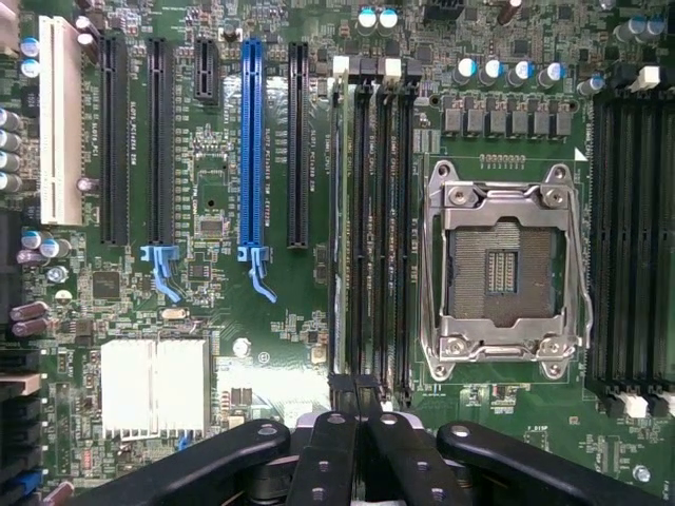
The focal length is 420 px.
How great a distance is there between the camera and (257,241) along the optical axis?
18.5 centimetres

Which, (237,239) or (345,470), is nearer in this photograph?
(345,470)

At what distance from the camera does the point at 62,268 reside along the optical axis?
187 mm

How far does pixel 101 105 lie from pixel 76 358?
11.5 cm

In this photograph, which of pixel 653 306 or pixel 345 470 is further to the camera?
pixel 653 306

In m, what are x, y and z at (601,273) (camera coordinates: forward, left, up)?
(0.198, -0.127, -0.008)

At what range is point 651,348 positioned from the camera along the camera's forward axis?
0.654 feet

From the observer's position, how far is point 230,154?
0.625 feet

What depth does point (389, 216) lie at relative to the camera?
0.634 feet

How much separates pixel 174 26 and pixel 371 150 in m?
0.106

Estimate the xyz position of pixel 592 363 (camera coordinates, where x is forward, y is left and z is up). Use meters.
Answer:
(0.198, -0.123, -0.051)

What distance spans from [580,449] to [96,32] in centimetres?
29.9

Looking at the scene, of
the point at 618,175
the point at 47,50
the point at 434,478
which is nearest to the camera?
the point at 434,478

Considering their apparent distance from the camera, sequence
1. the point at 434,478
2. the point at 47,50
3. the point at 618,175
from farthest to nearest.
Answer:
1. the point at 618,175
2. the point at 47,50
3. the point at 434,478

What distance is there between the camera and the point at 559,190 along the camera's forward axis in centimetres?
19.3

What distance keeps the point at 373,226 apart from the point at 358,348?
57 mm

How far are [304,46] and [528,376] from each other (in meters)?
0.186

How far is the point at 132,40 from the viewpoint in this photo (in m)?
0.187

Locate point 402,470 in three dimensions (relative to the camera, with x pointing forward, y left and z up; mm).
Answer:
(83, -13, -43)

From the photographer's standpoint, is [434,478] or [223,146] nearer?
[434,478]

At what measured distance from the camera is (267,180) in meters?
0.192

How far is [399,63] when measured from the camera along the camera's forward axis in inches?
6.86

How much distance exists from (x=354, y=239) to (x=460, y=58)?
9.9 cm
